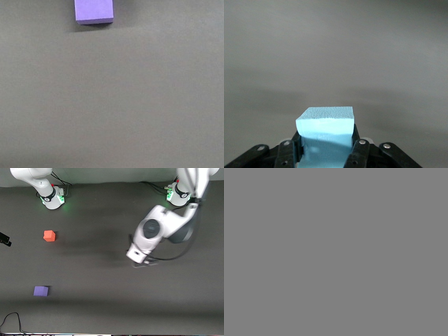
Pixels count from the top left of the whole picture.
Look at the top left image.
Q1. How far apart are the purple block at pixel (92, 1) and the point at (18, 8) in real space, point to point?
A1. Approximately 15.1 cm.

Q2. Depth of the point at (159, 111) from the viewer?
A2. Approximately 56.9 cm.

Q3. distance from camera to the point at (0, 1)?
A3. Approximately 55.8 cm.

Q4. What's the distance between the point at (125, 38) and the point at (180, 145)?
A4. Approximately 22.5 cm.

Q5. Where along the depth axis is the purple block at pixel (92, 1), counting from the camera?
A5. Approximately 50.2 cm.

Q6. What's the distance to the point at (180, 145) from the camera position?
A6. Approximately 57.2 cm.

